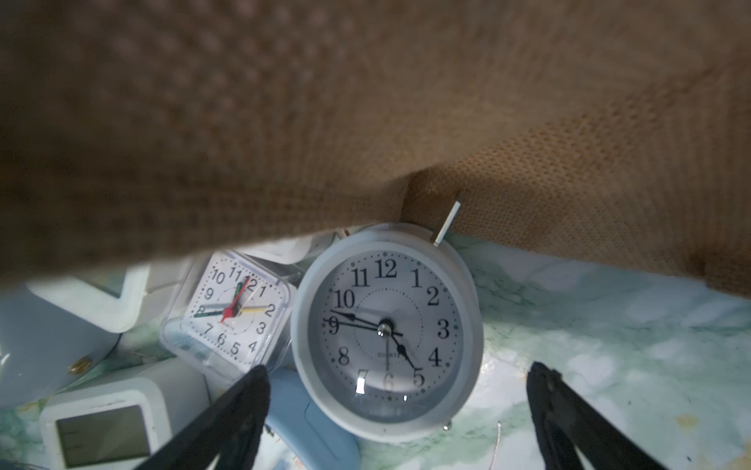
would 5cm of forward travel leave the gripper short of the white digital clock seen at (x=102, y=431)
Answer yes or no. No
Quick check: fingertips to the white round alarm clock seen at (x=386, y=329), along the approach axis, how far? Roughly 2.1cm.
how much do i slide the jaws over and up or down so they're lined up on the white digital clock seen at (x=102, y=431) You'd go 16.3cm to the left and 7.3cm down.
